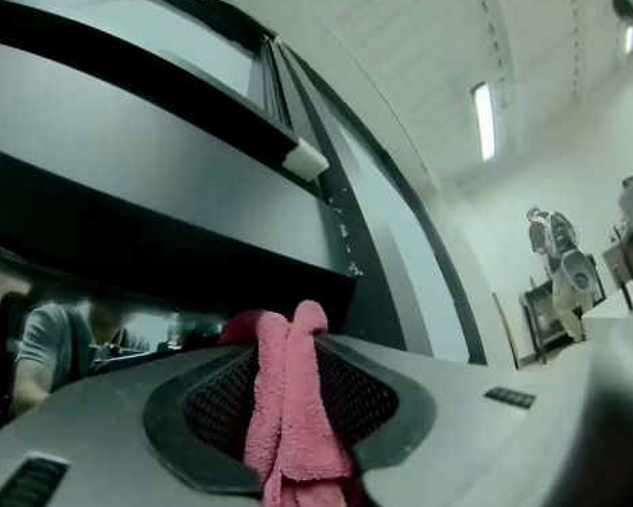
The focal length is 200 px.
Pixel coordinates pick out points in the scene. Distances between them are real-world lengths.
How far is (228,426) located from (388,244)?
161 millimetres

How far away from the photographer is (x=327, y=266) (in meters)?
0.124

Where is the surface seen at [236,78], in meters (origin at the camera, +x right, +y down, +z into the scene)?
(-0.149, -0.350, 0.303)

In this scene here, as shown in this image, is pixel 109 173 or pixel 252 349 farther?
pixel 252 349

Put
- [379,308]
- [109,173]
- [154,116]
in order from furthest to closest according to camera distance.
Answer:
[379,308]
[154,116]
[109,173]

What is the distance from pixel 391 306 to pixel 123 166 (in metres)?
0.154

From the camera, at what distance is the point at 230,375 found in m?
0.077

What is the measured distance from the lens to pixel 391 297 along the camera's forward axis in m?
0.128

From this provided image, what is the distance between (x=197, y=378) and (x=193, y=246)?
0.170 feet

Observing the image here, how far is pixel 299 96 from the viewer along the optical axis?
254 mm

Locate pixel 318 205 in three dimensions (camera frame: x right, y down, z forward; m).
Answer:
(0.002, -0.036, 0.151)

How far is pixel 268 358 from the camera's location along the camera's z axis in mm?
99

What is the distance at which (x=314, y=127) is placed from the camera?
0.217 metres

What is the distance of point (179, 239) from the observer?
70mm

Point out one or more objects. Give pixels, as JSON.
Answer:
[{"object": "cloth", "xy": [292, 422]}]

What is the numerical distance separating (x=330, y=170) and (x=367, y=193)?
41mm

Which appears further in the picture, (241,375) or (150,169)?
(241,375)

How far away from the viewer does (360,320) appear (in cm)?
13.8
